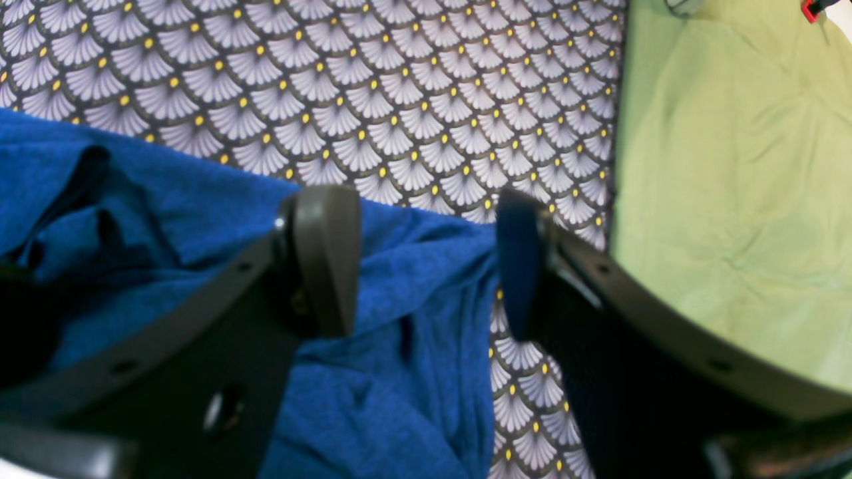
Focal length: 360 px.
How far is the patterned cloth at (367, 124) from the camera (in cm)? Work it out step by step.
Real span ≈ 36.9 cm
Opposite edges: (87, 124), (614, 124)
Span in the image = 614 − 87 = 527 px
Depth = focal length × real span / span in the image = 360 × 36.9 / 527 = 25.2 cm
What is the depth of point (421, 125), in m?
0.261
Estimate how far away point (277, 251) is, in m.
0.084
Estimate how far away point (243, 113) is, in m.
0.225
